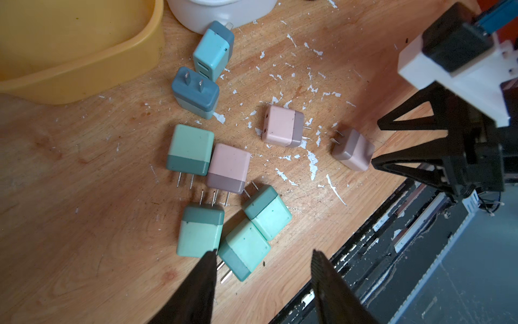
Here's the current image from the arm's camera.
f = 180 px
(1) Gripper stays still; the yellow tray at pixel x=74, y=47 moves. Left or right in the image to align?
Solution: Right
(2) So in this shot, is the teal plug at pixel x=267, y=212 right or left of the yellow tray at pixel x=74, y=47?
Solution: Right
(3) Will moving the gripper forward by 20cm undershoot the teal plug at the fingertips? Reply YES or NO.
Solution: NO
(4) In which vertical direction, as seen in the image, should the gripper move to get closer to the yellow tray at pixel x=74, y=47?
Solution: Up
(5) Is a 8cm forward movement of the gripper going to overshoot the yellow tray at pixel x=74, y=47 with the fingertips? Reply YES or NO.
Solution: NO
